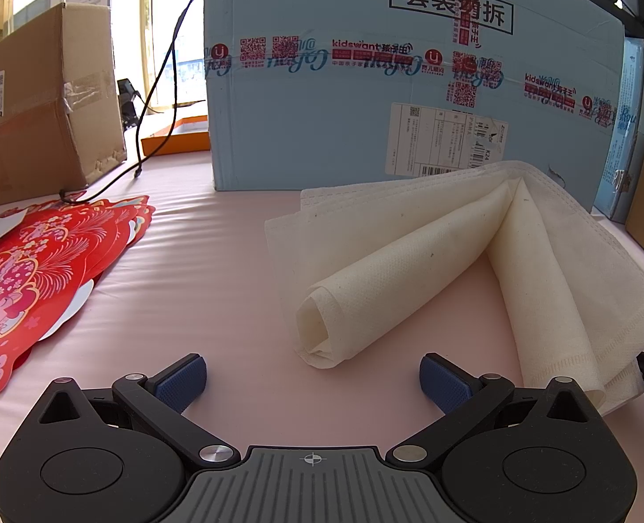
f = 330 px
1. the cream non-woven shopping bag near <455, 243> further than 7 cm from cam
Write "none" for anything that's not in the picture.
Yes.
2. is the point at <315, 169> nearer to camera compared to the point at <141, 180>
Yes.
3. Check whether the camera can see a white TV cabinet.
No.
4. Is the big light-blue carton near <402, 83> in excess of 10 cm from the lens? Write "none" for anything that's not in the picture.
Yes.
